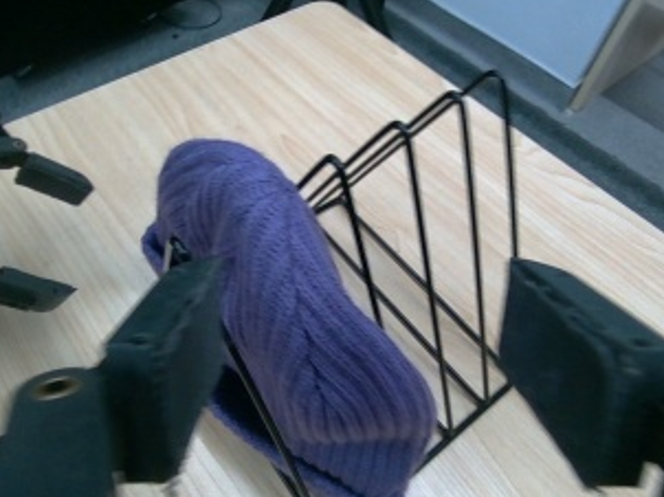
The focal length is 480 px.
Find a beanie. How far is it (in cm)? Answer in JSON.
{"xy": [295, 315], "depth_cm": 15.1}
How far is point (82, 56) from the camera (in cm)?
142.4
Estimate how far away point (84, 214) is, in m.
0.375
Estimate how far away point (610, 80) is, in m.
1.359
